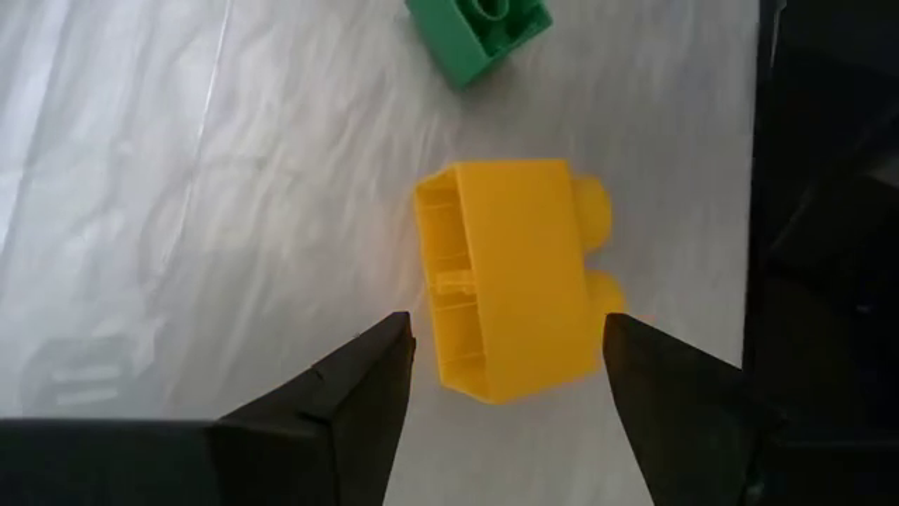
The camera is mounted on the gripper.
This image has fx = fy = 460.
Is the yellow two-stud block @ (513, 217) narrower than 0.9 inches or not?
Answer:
nope
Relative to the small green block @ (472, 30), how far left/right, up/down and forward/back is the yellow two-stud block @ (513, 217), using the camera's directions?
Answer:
right by 0.4 inches, then down by 2.3 inches, then back by 0.5 inches
